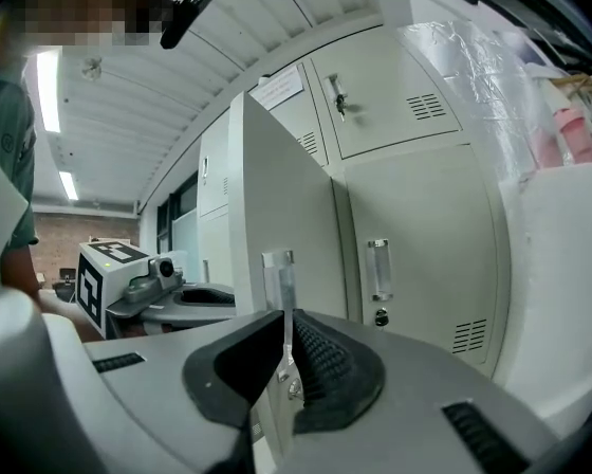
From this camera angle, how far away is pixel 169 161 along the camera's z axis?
74.19 inches

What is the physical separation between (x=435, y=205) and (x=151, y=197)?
4.161 metres

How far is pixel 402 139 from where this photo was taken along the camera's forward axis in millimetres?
247

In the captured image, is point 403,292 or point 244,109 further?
point 403,292

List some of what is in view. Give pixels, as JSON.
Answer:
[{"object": "handle", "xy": [279, 276]}]

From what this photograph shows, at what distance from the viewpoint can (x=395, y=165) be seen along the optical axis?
254 mm

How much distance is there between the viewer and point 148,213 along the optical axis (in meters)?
2.880

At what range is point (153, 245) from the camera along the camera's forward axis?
2.888 metres

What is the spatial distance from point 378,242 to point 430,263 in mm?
96

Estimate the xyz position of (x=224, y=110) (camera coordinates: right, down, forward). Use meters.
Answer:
(-0.709, -1.274, 1.259)

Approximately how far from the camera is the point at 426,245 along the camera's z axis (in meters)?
0.227

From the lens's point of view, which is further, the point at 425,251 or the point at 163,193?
the point at 163,193

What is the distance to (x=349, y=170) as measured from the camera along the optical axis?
29.9 centimetres

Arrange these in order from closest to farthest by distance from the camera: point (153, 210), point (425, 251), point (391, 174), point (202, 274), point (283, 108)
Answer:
point (425, 251), point (391, 174), point (283, 108), point (202, 274), point (153, 210)

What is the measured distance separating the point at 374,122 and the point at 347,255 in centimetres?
28.3

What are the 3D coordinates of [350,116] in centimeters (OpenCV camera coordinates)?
(12.4, -26.6, 29.6)

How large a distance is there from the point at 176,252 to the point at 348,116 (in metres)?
1.825

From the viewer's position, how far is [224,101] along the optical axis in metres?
1.224
